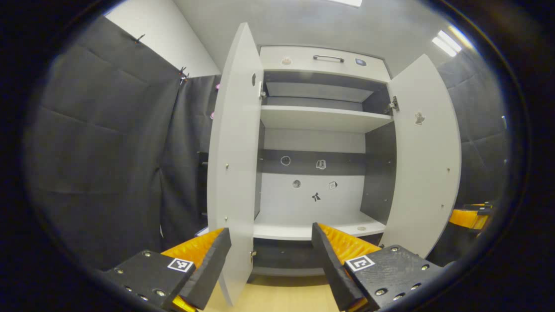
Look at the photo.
Estimate the camera's range to the spot at pixel column 377, row 122.
a) 54.9 centimetres
b) 110.8 centimetres
Answer:
a
Estimate the camera's range to the spot at pixel column 199, row 177.
a) 51.4 centimetres
b) 92.5 centimetres
Answer:
b
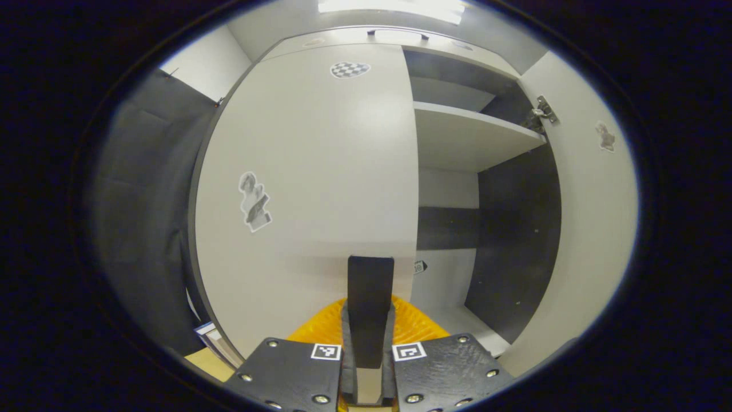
Estimate the camera's range to the spot at pixel column 381, row 329.
a) 15.2 centimetres
b) 10.7 centimetres
Answer:
b
Estimate the camera's range to the spot at pixel column 351, row 130.
a) 3.6 centimetres
b) 16.4 centimetres
c) 1.7 centimetres
d) 7.6 centimetres
Answer:
b
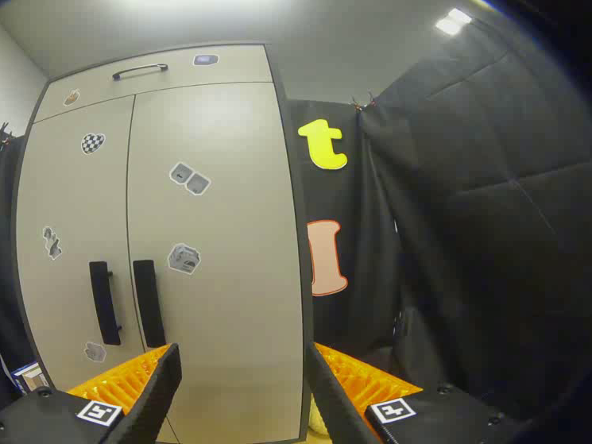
Estimate the camera's range to the spot at pixel column 326, row 144.
a) 107.4 centimetres
b) 55.8 centimetres
Answer:
a
Estimate the camera's range to the spot at pixel column 91, row 181.
a) 16.3 centimetres
b) 31.2 centimetres
Answer:
b
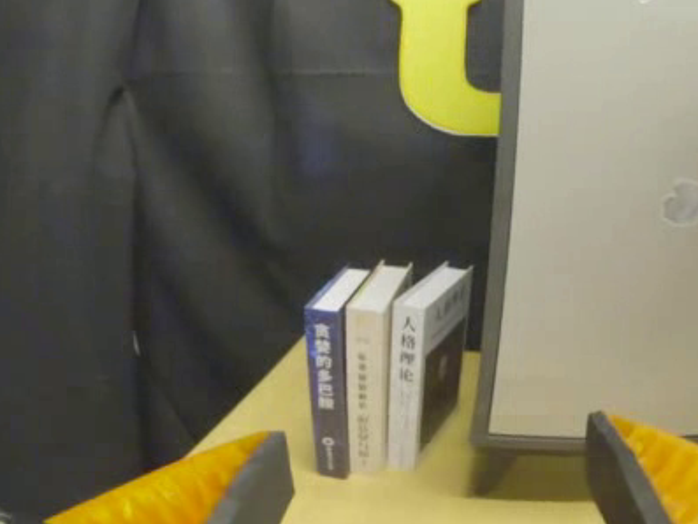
Estimate the camera's range to the spot at pixel column 595, row 189.
a) 25.3 centimetres
b) 45.4 centimetres
Answer:
b
Estimate the camera's range to the spot at pixel column 0, row 349.
a) 147.8 centimetres
b) 81.3 centimetres
Answer:
b
